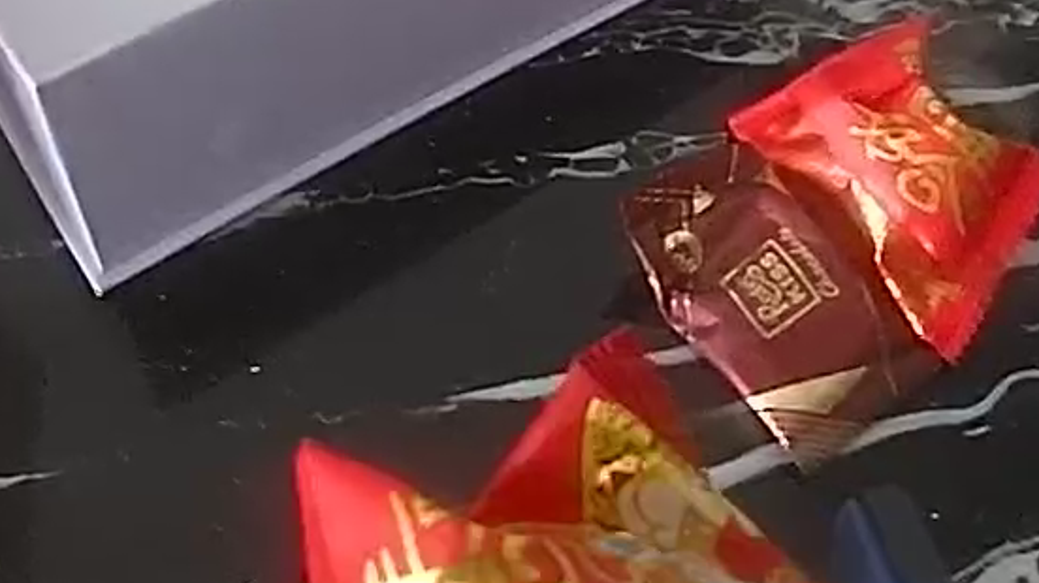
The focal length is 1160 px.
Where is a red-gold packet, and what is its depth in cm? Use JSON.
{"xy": [943, 196], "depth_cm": 23.5}
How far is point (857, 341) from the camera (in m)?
0.23
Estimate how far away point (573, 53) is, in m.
0.29
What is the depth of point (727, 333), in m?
0.23
